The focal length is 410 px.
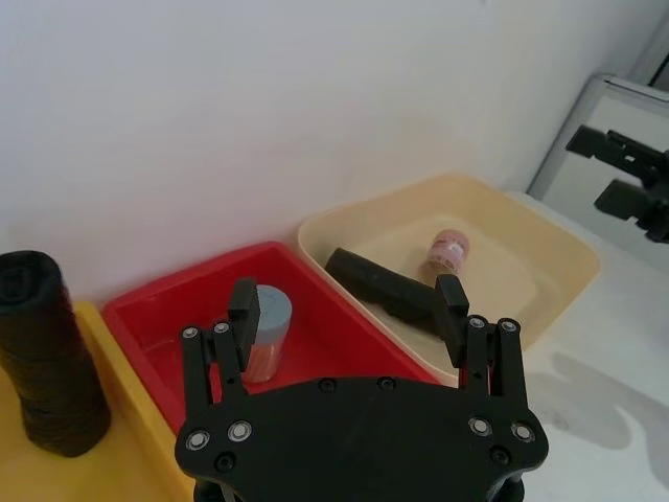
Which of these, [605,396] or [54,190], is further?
[605,396]

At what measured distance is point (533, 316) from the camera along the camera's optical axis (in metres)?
0.572

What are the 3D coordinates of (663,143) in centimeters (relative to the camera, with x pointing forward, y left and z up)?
(76.1, -61.6, 20.1)

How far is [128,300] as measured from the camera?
34.7 cm

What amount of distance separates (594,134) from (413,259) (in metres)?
0.362

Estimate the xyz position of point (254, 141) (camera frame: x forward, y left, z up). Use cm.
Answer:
(36.9, 7.1, 9.9)

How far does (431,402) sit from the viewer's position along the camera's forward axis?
0.370 feet

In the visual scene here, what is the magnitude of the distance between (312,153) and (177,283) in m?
0.186

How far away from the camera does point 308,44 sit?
0.347m

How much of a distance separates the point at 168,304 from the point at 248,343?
0.825 ft

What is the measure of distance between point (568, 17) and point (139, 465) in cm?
77.6

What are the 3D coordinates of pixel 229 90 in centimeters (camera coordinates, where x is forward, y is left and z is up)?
(32.2, 8.2, 12.6)

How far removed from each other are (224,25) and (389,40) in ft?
0.607

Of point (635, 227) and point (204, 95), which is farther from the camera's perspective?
point (635, 227)

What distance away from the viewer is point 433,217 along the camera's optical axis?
70.3 cm

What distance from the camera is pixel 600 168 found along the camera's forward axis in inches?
33.04

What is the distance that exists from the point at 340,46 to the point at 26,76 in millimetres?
245

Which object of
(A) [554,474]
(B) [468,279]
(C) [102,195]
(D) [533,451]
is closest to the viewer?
(D) [533,451]

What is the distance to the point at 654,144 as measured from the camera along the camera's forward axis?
2.525 feet

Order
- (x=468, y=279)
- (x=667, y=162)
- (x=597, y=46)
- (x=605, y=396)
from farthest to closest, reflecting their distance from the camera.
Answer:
(x=597, y=46) → (x=468, y=279) → (x=605, y=396) → (x=667, y=162)

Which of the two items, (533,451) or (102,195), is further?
(102,195)

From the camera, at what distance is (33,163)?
257 mm

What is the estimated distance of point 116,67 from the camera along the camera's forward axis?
25.6cm
